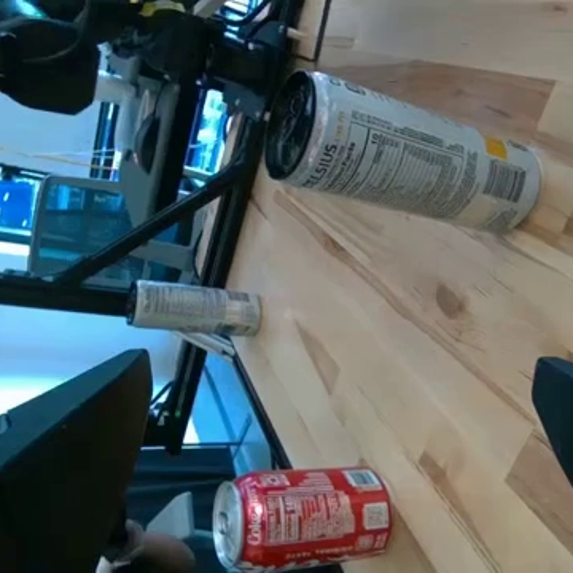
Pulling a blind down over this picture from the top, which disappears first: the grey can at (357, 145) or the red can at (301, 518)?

The grey can

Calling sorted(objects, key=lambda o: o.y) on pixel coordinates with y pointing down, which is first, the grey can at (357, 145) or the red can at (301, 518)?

The grey can

